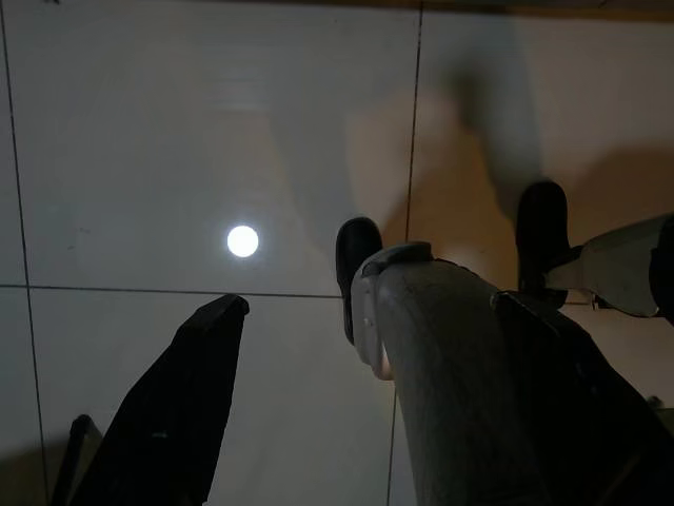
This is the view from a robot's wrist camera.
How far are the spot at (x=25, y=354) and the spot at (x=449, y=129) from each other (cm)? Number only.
71.2
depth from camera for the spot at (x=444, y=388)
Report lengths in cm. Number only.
13.5
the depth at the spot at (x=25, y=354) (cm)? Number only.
64.7
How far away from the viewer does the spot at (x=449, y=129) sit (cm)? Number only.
61.2
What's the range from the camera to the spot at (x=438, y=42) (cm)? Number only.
58.7
